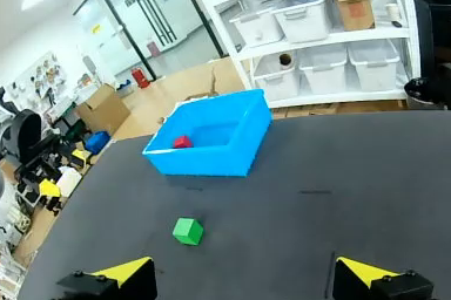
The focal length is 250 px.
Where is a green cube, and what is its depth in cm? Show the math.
Location: (188, 231)
Edges: (174, 228), (204, 235)
Size in pixels = √((204 - 174)² + (235 - 228)²) = 31 px
Actual size ≈ 4.6 cm
Distance = focal length · actual size / size in pixels = 250 · 4.6 / 31 = 37.1 cm
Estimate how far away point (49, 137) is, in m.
0.370
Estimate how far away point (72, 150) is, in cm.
40.1
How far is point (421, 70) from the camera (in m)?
1.129
